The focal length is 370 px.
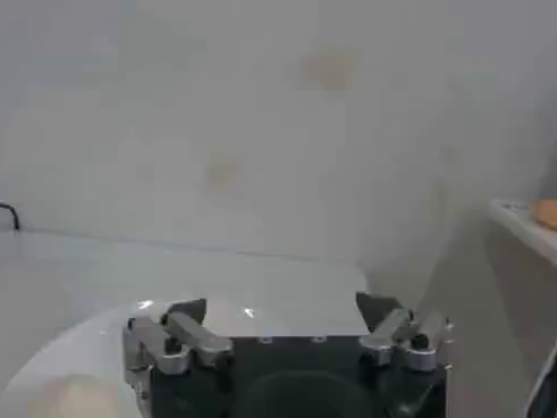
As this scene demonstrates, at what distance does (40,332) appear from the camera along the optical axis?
1.419 feet

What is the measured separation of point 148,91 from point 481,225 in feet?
2.035

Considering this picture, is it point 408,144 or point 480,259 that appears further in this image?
point 480,259

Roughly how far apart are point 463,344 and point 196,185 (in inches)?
24.75

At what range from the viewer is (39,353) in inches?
14.20

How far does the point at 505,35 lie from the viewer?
564 millimetres

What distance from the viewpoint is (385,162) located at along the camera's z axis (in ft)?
2.074

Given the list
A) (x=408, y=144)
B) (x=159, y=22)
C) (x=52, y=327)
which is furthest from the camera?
(x=408, y=144)

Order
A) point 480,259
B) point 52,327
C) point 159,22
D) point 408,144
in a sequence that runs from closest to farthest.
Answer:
point 52,327, point 159,22, point 408,144, point 480,259

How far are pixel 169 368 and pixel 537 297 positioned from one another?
2.719 feet

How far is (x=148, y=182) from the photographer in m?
0.635

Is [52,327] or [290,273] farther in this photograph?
[290,273]

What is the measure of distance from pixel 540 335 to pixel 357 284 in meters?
0.466

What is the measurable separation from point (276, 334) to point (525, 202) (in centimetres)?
51.0

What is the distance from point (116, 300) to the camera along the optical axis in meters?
0.500

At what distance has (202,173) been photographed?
2.071ft

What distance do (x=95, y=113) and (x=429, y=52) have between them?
533 millimetres

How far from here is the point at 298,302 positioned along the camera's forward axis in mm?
533

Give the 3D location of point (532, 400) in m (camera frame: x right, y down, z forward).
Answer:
(0.298, 0.224, 0.437)

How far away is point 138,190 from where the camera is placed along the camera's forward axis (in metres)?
0.640

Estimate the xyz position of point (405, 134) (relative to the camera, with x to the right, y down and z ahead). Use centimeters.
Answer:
(20.8, -12.2, 61.5)

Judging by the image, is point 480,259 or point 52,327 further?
point 480,259

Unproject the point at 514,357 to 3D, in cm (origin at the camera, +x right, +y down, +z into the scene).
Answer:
(49.6, 31.1, 78.2)
